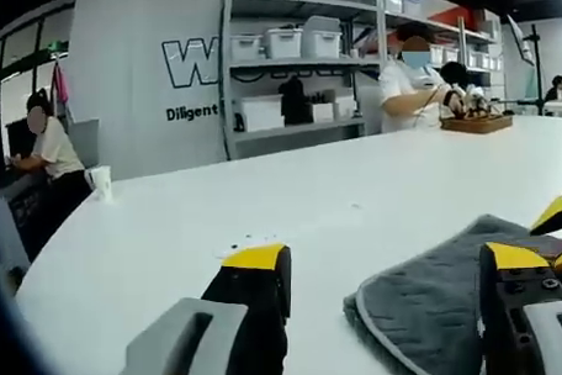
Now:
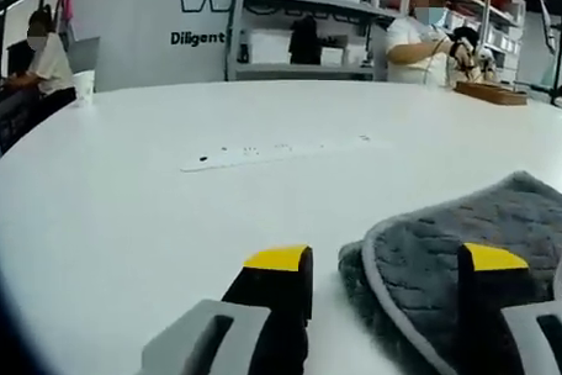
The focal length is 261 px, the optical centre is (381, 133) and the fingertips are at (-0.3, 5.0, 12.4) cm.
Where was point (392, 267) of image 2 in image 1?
[379, 312]
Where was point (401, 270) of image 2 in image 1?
[383, 311]
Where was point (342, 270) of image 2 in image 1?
[346, 315]
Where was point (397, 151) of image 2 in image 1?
[385, 212]
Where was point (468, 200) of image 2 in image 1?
[435, 250]
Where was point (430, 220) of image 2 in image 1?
[402, 272]
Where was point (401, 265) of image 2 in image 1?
[383, 307]
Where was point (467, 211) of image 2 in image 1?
[433, 260]
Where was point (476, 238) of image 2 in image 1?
[437, 281]
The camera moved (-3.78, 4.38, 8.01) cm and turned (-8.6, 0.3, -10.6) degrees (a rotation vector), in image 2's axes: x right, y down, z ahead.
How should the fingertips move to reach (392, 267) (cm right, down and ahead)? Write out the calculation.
Match in image 1: (379, 312)
Lens distortion: too large to triangulate
Estimated depth ~ 13.4 cm
Right of the camera ~ 0.6 cm
Down from the camera ~ 7.6 cm
From the fingertips = (right, down, depth) - fingertips = (0.6, 7.6, 13.4) - (-0.3, 5.0, 12.4) = (0.9, 2.6, 1.0) cm
Between the fingers? no
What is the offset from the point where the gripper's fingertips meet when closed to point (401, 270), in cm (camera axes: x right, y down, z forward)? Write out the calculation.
Match in image 1: (383, 311)
Lens distortion: too large to triangulate
Estimated depth ~ 13.3 cm
Right of the camera ~ 1.1 cm
Down from the camera ~ 7.8 cm
From the fingertips = (right, down, depth) - fingertips = (1.1, 7.8, 13.3) - (-0.3, 5.0, 12.4) = (1.4, 2.8, 0.9) cm
Between the fingers? no
